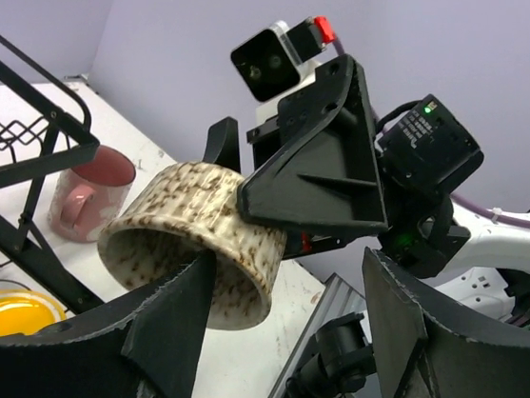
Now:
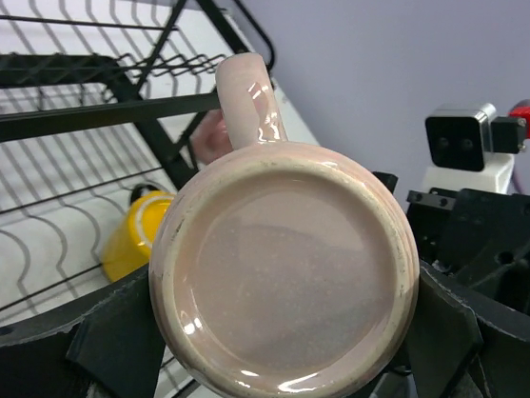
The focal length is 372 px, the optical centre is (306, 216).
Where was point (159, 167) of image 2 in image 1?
[7, 261]
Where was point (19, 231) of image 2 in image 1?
out of view
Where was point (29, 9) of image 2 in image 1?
out of view
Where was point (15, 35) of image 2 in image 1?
out of view
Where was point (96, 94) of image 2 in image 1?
out of view
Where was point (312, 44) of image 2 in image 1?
[175, 93]
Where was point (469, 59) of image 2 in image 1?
hidden
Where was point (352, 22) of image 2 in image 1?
[208, 64]
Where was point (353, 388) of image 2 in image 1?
moved
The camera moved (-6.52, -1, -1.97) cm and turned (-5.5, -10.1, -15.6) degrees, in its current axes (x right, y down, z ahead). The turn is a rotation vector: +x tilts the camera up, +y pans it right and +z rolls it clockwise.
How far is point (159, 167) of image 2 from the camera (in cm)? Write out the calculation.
Match in image 1: (7, 261)
Lens distortion: too large to triangulate
Estimated depth ≈ 52.0 cm
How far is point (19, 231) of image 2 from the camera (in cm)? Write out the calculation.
Match in image 1: out of view, so can't triangulate
Estimated depth ≈ 38.0 cm
